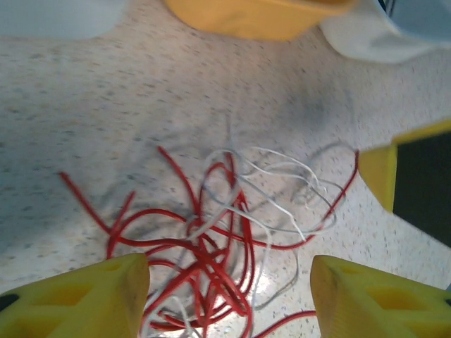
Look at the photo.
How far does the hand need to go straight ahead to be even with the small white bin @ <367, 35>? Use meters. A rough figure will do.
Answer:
The approach depth from the fingertips to the small white bin @ <367, 35> is about 0.21 meters.
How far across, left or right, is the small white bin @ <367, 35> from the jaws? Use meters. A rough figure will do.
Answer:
Relative to the jaws, the side-to-side position of the small white bin @ <367, 35> is 0.12 meters to the right.
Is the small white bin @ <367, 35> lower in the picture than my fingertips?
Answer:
No.
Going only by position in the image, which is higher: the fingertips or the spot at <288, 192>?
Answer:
In the image, the spot at <288, 192> appears higher than the fingertips.
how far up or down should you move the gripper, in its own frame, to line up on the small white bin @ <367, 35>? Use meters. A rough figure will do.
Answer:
On the wrist cam picture, the small white bin @ <367, 35> is away from where the fingers aim, vertically, by 0.07 meters up.
